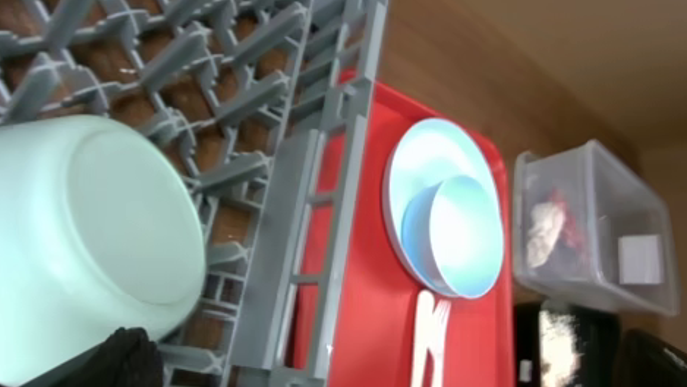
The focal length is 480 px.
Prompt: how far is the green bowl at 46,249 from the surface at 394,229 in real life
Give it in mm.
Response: 303 millimetres

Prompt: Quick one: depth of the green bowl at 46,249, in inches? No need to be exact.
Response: 7 inches

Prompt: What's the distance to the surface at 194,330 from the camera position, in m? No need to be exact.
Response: 0.31 metres

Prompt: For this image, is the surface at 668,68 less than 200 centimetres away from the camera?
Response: Yes

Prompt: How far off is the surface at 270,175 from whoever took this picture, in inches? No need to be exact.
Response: 14 inches

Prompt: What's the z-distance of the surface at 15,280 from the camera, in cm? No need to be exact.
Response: 17 centimetres

